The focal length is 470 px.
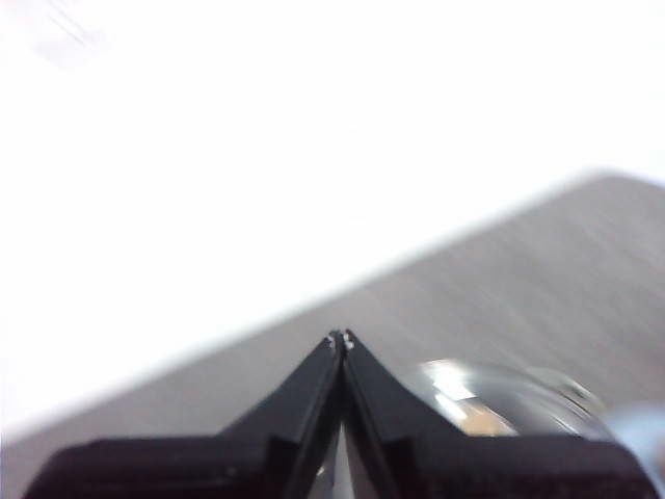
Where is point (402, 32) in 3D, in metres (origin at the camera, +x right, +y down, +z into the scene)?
(0.102, -0.356, 0.775)

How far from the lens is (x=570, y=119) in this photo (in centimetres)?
102.2

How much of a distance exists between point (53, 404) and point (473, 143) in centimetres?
86.6

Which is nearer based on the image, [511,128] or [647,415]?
[647,415]

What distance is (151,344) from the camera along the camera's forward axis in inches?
31.18

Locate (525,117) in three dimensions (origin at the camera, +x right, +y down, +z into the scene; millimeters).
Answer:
(375, -269, 962)

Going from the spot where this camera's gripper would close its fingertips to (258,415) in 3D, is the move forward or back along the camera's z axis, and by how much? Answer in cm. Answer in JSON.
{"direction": "back", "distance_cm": 4.7}

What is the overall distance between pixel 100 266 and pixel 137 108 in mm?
240

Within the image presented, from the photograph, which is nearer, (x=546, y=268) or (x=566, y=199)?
(x=546, y=268)

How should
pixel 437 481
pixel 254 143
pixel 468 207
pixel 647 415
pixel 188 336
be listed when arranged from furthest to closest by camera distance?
pixel 468 207 > pixel 188 336 > pixel 254 143 > pixel 647 415 > pixel 437 481

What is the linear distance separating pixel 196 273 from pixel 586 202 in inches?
31.89

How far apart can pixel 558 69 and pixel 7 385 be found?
3.649 ft

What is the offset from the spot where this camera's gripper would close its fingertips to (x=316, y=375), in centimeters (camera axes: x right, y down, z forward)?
(-0.5, 0.0, -3.2)

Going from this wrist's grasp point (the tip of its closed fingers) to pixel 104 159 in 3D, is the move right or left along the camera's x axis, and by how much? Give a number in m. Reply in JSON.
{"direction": "left", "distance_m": 0.327}

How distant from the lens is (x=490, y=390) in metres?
0.479

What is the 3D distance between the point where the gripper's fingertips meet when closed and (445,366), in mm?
399

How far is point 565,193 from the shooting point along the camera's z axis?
1.062 metres

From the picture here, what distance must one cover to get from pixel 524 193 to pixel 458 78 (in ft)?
1.127

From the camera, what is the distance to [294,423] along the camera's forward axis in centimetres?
8.2

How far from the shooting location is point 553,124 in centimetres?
100.6

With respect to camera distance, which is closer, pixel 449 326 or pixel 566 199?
pixel 449 326

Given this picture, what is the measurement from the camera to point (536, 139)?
1.003 metres

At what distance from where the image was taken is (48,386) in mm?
732

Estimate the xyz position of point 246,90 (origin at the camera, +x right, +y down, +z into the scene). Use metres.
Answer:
(-0.140, -0.238, 0.706)

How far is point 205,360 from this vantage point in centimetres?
80.2

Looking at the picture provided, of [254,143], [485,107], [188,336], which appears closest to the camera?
[254,143]

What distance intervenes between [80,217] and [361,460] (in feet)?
2.277
